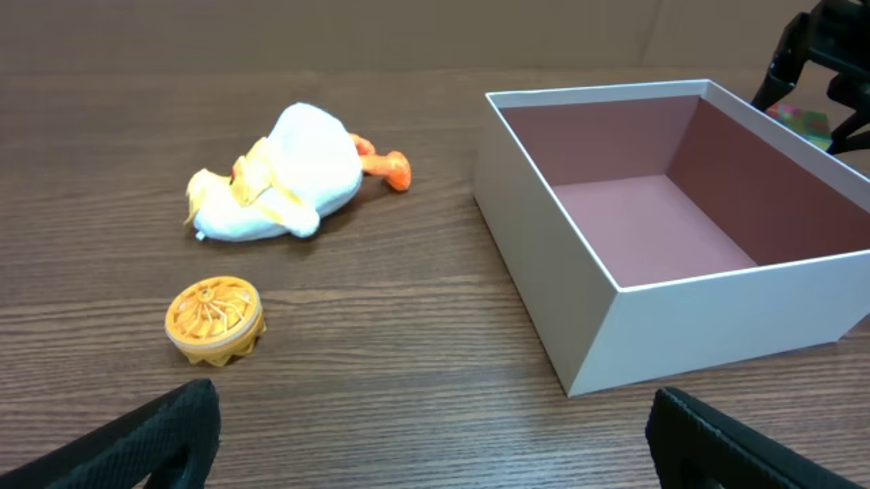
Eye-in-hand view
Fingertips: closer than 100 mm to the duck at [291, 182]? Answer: nope
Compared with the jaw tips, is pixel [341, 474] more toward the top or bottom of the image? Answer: bottom
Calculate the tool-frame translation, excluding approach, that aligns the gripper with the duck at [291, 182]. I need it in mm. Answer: 99 mm left, then 22 mm down
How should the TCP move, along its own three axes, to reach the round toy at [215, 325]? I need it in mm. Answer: 123 mm left, then 75 mm down, then 129 mm forward
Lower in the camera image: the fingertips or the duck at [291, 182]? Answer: the fingertips
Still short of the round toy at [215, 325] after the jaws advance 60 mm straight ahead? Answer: yep
